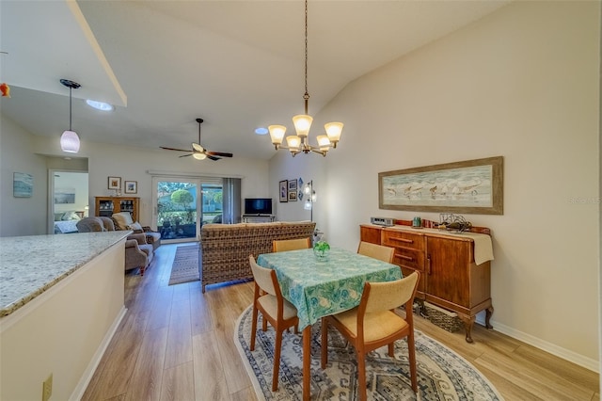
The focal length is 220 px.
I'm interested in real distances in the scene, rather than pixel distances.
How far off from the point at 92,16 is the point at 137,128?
2.79 meters

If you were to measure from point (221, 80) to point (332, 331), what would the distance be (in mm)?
3861

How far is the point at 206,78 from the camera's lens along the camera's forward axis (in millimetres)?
3438

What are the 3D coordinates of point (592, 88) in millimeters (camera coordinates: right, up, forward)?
(2213, 847, 1655)

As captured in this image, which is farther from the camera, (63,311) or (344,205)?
(344,205)

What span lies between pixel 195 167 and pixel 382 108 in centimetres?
535

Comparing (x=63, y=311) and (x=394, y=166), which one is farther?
(x=394, y=166)

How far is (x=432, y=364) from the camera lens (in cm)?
172

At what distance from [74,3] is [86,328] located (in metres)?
2.08

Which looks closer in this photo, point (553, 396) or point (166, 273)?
point (553, 396)

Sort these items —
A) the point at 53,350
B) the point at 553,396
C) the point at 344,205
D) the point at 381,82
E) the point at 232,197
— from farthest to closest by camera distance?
1. the point at 232,197
2. the point at 344,205
3. the point at 381,82
4. the point at 553,396
5. the point at 53,350

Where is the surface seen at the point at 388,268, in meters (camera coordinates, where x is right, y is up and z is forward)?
(0.70, -0.54, 1.72)

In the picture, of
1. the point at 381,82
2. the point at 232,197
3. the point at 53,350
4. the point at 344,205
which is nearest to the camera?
the point at 53,350

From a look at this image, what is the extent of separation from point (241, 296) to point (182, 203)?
15.0ft

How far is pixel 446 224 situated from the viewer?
2.42 metres

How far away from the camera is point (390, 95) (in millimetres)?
3211

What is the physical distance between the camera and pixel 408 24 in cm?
244

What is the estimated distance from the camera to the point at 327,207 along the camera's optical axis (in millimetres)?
4574

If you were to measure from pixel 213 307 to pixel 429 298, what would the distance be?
2491mm

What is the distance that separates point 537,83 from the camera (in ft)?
6.30

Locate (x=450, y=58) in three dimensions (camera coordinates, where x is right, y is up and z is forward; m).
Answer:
(1.72, 1.64, 2.52)

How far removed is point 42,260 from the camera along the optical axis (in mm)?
1374

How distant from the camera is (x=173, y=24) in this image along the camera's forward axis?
8.30 feet
